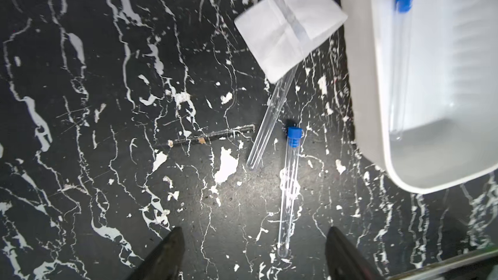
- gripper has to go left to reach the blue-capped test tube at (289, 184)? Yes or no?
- no
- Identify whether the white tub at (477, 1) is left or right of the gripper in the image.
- right
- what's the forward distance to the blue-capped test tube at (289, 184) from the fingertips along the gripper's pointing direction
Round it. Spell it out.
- thirteen centimetres
